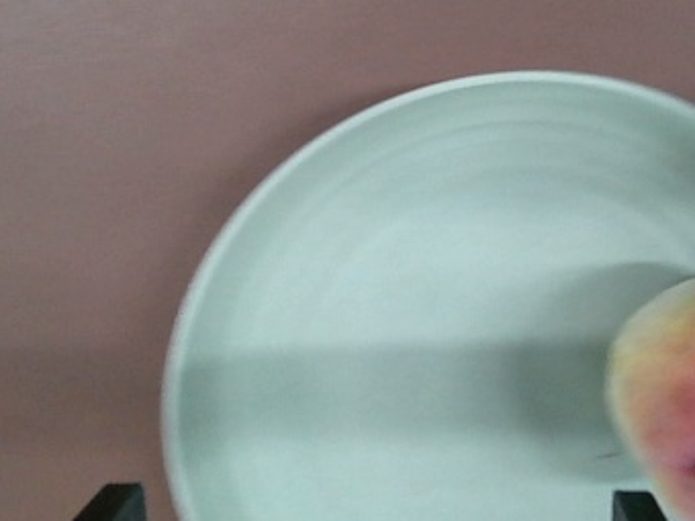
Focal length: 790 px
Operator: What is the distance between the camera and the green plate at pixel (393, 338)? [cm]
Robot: Its depth is about 27.0 cm.
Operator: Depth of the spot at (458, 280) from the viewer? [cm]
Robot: It's about 26.3 cm away.
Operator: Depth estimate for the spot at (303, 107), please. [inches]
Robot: Somewhere near 10.2 in.
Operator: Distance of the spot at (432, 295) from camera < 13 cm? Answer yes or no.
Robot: No
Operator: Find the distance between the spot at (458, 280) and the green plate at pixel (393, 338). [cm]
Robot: roughly 3.0 cm
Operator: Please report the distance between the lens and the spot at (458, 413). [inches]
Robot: Depth: 10.8 in.
